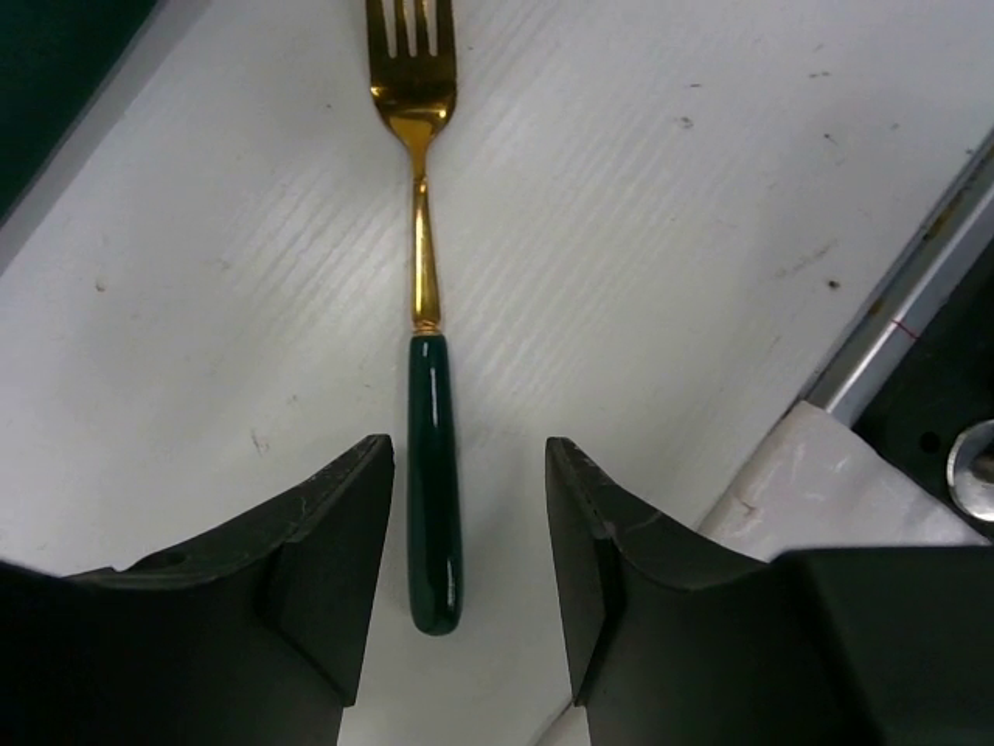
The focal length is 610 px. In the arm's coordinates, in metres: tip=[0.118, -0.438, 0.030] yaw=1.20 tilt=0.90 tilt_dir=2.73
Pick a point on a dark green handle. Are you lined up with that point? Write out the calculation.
Dark green handle: pixel (437, 468)
Spot straight below the gripper: (477, 441)
Gap right in the image ≈ -0.010 m
Gap up in the image ≈ -0.006 m
Image right, in the arm's axes = (cos(yaw), sin(yaw)) = (cos(1.20), sin(1.20)) = (0.362, 0.932)
Image up, in the arm's axes = (-sin(yaw), cos(yaw)) = (-0.932, 0.362)
Move = gap right * image right + gap up * image up = -0.010 * (0.362, 0.932) + (-0.006) * (-0.932, 0.362) = (0.002, -0.011) m
Goal = tip + move = (0.118, -0.438) + (0.002, -0.011) = (0.120, -0.449) m
Distance to move = sqrt(0.002^2 + (-0.011)^2) = 0.011 m
Lined up (within 0.02 m)? 0.011 < 0.02, so yes
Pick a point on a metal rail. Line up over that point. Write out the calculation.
Metal rail: pixel (915, 294)
Spot straight below the gripper: (477, 441)
Gap right in the image ≈ 0.124 m
Gap up in the image ≈ 0.040 m
Image right, in the arm's axes = (cos(yaw), sin(yaw)) = (cos(1.20), sin(1.20)) = (0.362, 0.932)
Image up, in the arm's axes = (-sin(yaw), cos(yaw)) = (-0.932, 0.362)
Move = gap right * image right + gap up * image up = 0.124 * (0.362, 0.932) + 0.040 * (-0.932, 0.362) = (0.008, 0.130) m
Goal = tip + move = (0.118, -0.438) + (0.008, 0.130) = (0.126, -0.308) m
Distance to move = sqrt(0.008^2 + 0.130^2) = 0.130 m
Lined up before the move (within 0.02 m)? 0.130 >= 0.02, so no
